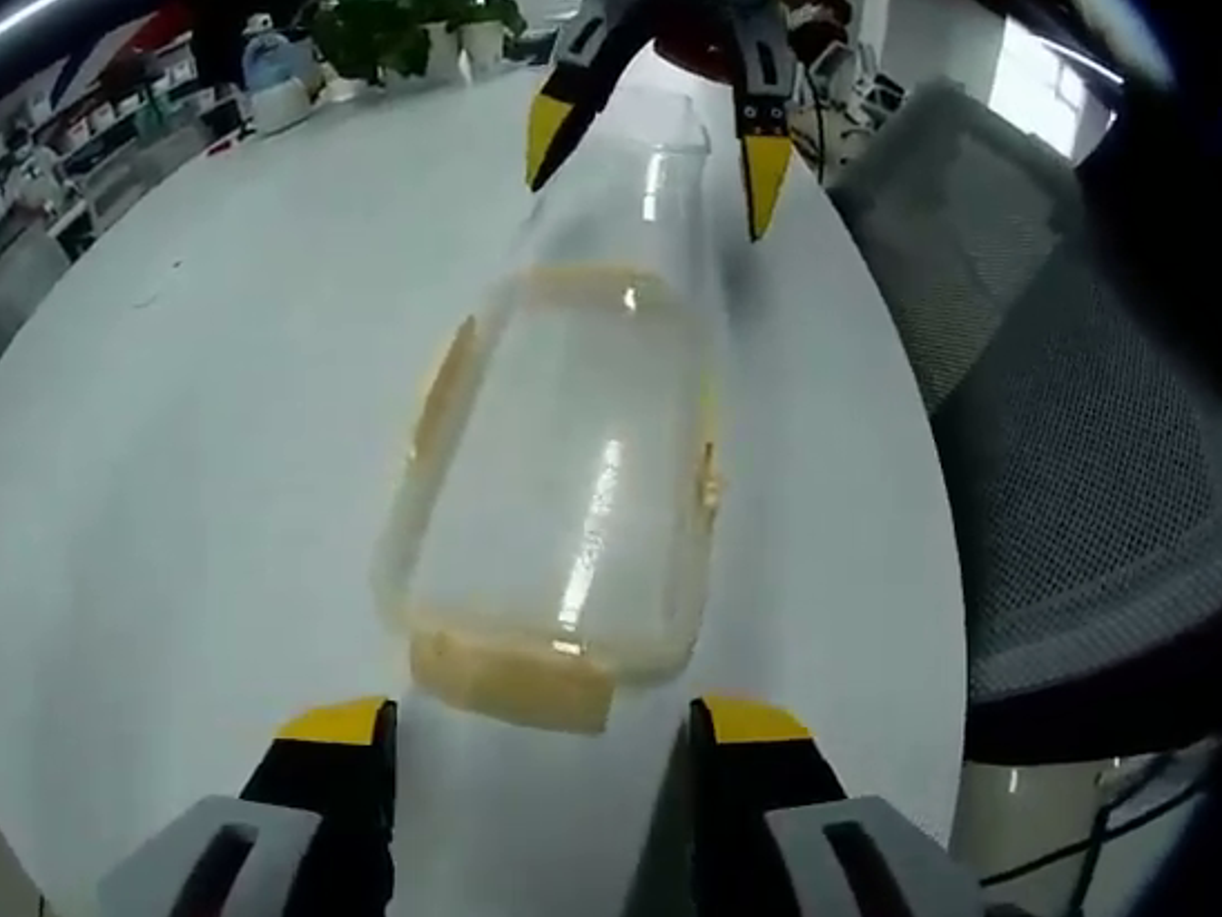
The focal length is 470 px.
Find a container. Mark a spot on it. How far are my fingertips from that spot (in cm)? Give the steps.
Where the fingertips would meet: pixel (554, 664), depth ≈ 12.4 cm
Container: pixel (542, 556), depth ≈ 16.1 cm
Forward = object depth − fingertip depth = 16.1 − 12.4 = 3.7 cm
Right of the fingertips ≈ -0.4 cm
Down from the fingertips ≈ -2.5 cm
Total distance = √(forward² + right² + down²) = √(3.7² + (-0.4)² + (-2.5)²) = 4.5 cm
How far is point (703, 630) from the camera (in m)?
0.146
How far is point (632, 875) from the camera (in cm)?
10.6
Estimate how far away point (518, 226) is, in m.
0.273
